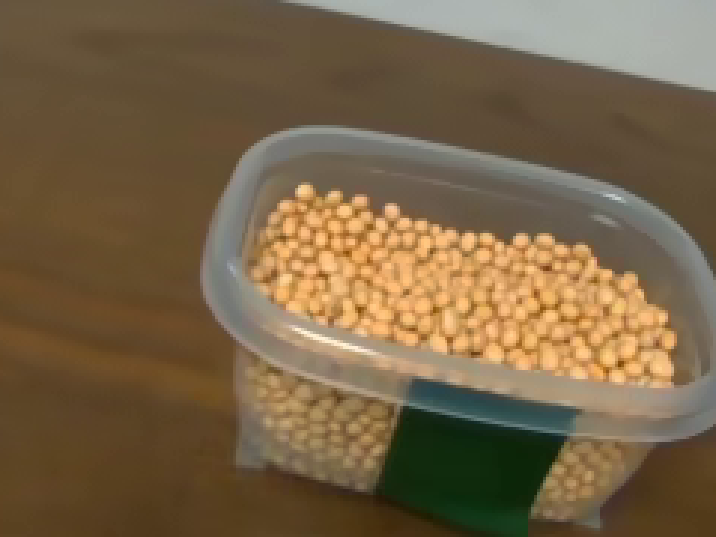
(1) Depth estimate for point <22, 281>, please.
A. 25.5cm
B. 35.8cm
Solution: B. 35.8cm
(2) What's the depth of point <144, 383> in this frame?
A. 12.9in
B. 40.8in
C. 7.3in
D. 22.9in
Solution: A. 12.9in
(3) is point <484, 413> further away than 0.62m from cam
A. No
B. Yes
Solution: A. No
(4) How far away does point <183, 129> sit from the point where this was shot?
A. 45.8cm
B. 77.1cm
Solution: A. 45.8cm
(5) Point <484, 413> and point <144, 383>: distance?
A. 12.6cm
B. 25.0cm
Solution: A. 12.6cm
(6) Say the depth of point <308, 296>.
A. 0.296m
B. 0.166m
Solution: A. 0.296m
